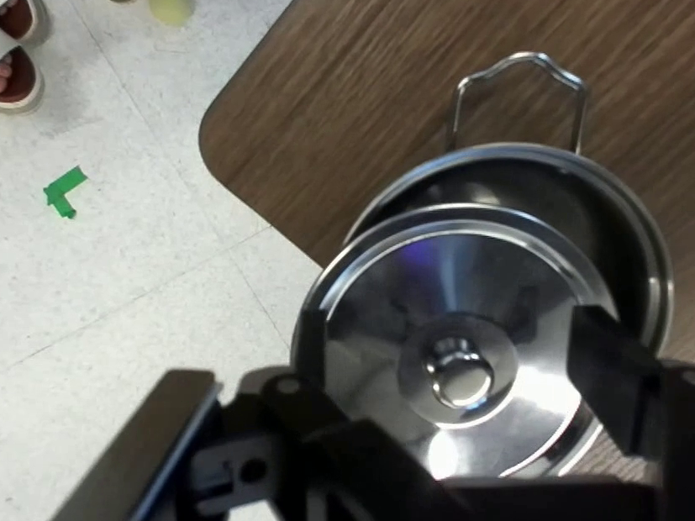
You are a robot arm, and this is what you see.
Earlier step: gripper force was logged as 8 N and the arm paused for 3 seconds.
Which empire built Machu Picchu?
The Inca Empire
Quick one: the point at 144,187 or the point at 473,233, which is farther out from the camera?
The point at 144,187 sits farther back.
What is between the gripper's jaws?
A shiny metal lid
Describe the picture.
A black gripper is at a shiny metal lid that sits off-center over a metal pot on a brown wood-grain table, with a pale floor, a piece of green tape and part of someone's footwear also in view.
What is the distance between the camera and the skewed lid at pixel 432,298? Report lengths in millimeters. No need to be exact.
It's about 168 millimetres away.
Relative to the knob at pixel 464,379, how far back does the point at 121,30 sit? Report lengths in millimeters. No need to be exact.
Just about 681 millimetres.
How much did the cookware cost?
Can't tell from the photo
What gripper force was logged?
The logged gripper force was 8 N.
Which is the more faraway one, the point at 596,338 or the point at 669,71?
That would be the point at 669,71.
